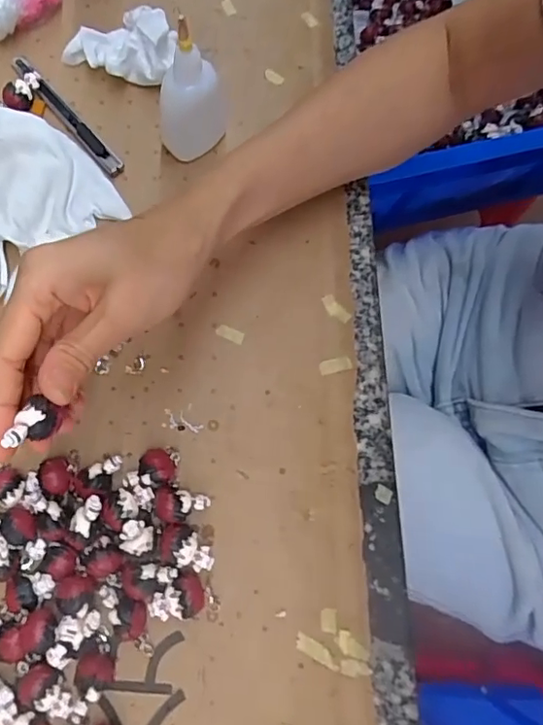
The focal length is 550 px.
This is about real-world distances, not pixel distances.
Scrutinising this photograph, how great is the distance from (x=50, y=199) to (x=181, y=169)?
0.088m

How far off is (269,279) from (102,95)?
0.586ft

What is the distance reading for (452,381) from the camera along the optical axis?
46.9cm

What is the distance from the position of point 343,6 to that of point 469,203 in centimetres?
31.2

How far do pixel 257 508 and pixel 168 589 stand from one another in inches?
2.50

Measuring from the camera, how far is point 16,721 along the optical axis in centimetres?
26.7

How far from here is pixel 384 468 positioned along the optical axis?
0.337 m

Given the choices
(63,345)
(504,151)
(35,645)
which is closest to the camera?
(63,345)

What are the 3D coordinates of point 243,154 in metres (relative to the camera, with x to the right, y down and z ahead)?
(-0.017, -0.107, 0.269)

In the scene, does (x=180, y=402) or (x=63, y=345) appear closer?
(x=63, y=345)

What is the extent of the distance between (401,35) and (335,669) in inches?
14.13

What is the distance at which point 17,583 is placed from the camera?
27.5cm

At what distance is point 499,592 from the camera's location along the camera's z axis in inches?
16.94

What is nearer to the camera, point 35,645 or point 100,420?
point 35,645

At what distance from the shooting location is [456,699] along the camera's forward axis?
1.731 ft

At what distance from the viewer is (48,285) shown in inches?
8.34

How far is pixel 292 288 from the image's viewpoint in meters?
0.346

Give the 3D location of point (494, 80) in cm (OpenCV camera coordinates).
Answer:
(12.3, -16.6, 33.1)

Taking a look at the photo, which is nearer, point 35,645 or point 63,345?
point 63,345

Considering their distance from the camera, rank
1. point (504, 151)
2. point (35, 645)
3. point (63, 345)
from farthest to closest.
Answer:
point (504, 151) > point (35, 645) > point (63, 345)

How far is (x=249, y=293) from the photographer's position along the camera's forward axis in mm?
339

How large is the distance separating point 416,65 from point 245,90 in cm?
11.2

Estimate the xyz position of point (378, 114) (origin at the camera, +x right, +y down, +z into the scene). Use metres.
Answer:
(0.055, -0.141, 0.309)
